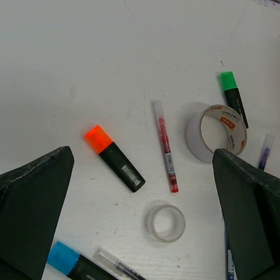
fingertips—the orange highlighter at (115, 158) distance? 209 millimeters
